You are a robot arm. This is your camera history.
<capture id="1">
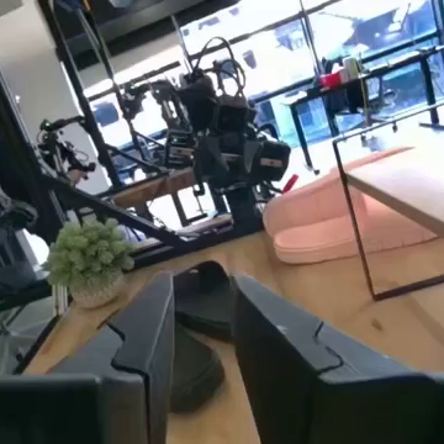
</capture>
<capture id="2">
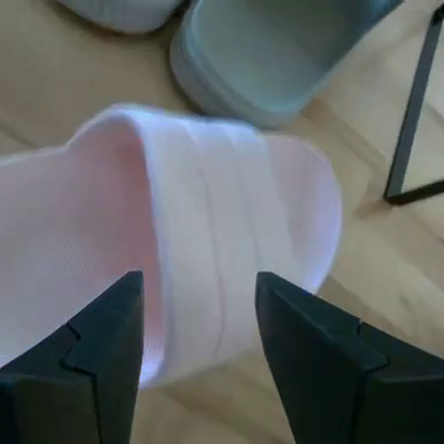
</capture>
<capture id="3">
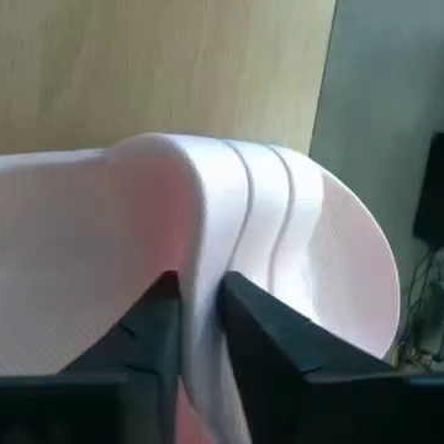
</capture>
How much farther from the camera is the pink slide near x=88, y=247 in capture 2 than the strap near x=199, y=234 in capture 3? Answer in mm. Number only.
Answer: 46
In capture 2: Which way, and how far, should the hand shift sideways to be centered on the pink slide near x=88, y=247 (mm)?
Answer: left by 42
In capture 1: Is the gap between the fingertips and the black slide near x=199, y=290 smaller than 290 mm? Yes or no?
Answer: no
